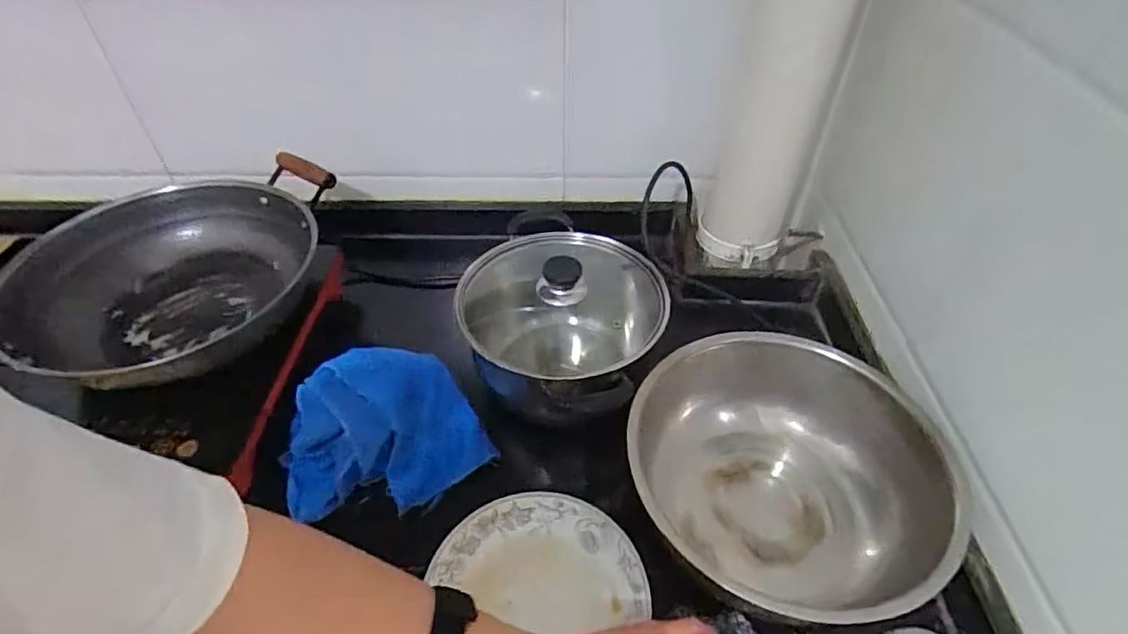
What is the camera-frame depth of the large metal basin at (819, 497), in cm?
55.8
